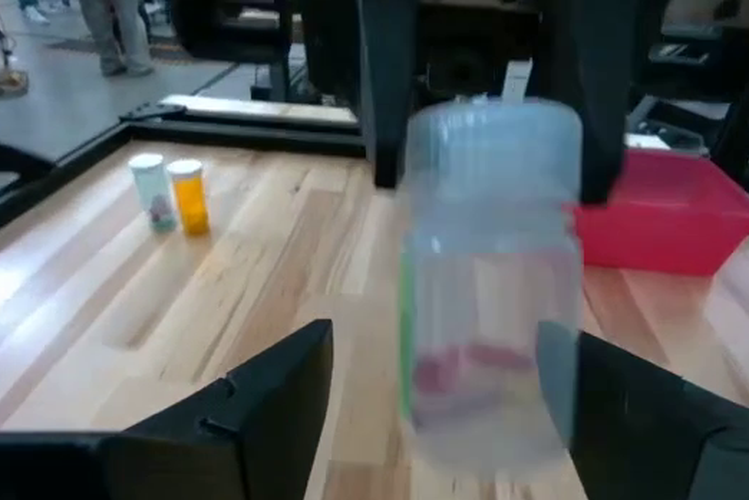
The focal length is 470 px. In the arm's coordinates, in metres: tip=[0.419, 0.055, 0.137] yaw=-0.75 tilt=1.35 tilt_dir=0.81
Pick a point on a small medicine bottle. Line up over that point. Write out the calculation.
Small medicine bottle: at (185, 170)
Spot straight below the gripper: (446, 343)
Offset right in the image ≈ -0.194 m
Offset up in the image ≈ 0.292 m
Image right, in the arm's axes = (cos(yaw), sin(yaw)) = (cos(-0.75), sin(-0.75)) = (0.732, -0.682)
Image up, in the arm's axes = (-sin(yaw), cos(yaw)) = (0.682, 0.732)
Move = offset right · image right + offset up · image up = -0.194 · (0.732, -0.682) + 0.292 · (0.682, 0.732) = (0.057, 0.346) m
Target = tip + move = (0.419, 0.055) + (0.057, 0.346) = (0.476, 0.401) m
Length of the move = √(0.057² + 0.346²) = 0.351 m
Lined up before moving (within 0.02 m)? 0.351 ≥ 0.02, so no
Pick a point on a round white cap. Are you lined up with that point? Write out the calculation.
Round white cap: at (144, 163)
Spot straight below the gripper: (446, 343)
Offset right in the image ≈ -0.230 m
Offset up in the image ≈ 0.292 m
Image right, in the arm's axes = (cos(yaw), sin(yaw)) = (cos(-0.75), sin(-0.75)) = (0.732, -0.682)
Image up, in the arm's axes = (-sin(yaw), cos(yaw)) = (0.682, 0.732)
Move = offset right · image right + offset up · image up = -0.230 · (0.732, -0.682) + 0.292 · (0.682, 0.732) = (0.031, 0.371) m
Target = tip + move = (0.419, 0.055) + (0.031, 0.371) = (0.450, 0.426) m
Length of the move = √(0.031² + 0.371²) = 0.372 m
Lined up (within 0.02 m)? 0.372 ≥ 0.02, so no
